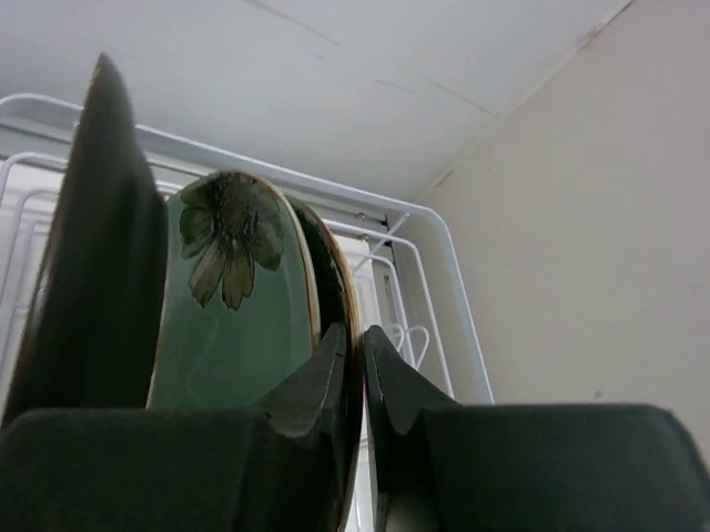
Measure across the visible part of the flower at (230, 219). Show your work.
True span ~ 6.7 cm
Edge pixels: (228, 170), (235, 310)
Span in the image = sqrt((235 - 228)**2 + (310 - 170)**2) = 140 px
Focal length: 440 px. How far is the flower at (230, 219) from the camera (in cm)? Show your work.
Distance = focal length * true span / span in the image = 440 * 6.7 / 140 = 21.1 cm
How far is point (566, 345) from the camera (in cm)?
36.0
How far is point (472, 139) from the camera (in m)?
0.466
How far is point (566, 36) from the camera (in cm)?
37.1
